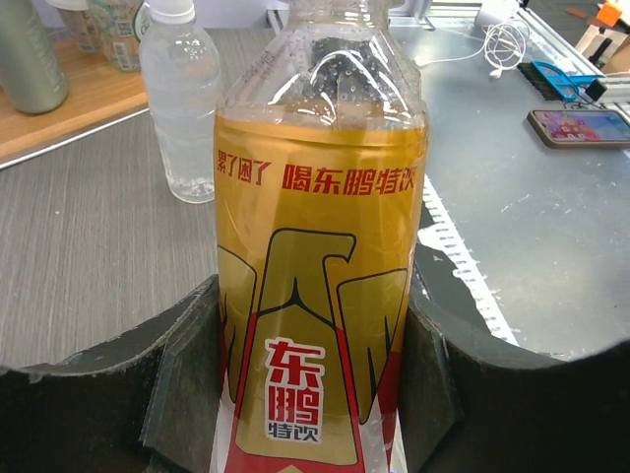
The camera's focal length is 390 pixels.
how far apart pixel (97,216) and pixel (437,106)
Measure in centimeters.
47.9 centimeters
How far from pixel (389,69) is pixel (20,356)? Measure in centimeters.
35.8 centimeters
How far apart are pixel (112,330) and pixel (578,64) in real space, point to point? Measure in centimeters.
85.6 centimeters
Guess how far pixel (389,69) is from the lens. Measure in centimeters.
8.9 centimeters
